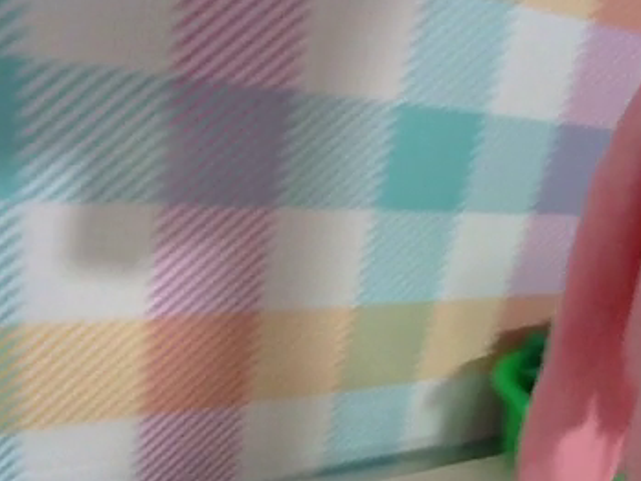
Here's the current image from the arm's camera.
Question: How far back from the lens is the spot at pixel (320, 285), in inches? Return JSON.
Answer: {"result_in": 23.5}

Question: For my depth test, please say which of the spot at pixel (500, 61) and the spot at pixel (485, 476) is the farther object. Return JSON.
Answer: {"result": "spot at pixel (485, 476)"}

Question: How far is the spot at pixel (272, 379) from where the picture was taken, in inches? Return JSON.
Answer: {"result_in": 24.1}

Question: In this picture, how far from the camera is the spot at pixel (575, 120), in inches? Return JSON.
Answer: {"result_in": 25.7}

